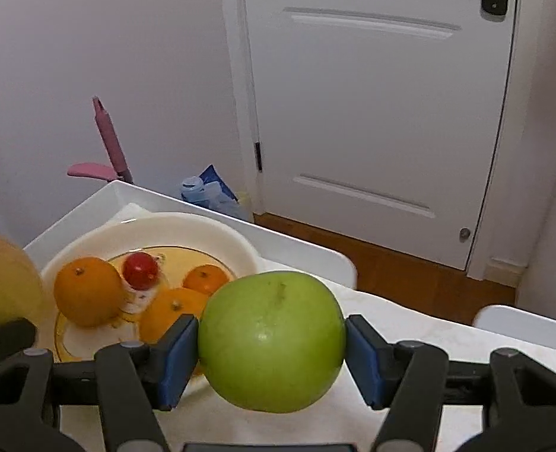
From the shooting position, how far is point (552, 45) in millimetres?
823

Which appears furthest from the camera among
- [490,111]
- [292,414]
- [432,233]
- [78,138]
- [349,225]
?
[349,225]

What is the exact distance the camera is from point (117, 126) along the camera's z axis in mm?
993

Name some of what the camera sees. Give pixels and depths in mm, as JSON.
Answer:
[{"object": "green apple", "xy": [272, 340], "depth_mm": 116}]

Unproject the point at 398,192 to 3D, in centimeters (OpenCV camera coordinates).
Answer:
(36.8, -10.2, 131.5)

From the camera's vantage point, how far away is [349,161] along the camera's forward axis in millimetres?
1336

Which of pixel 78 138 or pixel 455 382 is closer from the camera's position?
pixel 455 382

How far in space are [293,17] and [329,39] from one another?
0.123 m

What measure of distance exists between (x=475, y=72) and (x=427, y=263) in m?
0.673

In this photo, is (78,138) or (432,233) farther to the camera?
(432,233)

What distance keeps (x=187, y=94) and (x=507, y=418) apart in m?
1.225

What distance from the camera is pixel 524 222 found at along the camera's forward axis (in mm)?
1140

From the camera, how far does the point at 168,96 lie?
1.125 metres

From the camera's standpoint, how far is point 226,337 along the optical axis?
0.393 ft

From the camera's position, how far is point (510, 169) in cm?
107.1

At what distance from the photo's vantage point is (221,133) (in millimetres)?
1384

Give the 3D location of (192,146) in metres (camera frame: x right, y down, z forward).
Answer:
(-0.252, -0.236, 1.274)

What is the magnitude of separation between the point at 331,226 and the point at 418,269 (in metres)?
0.340
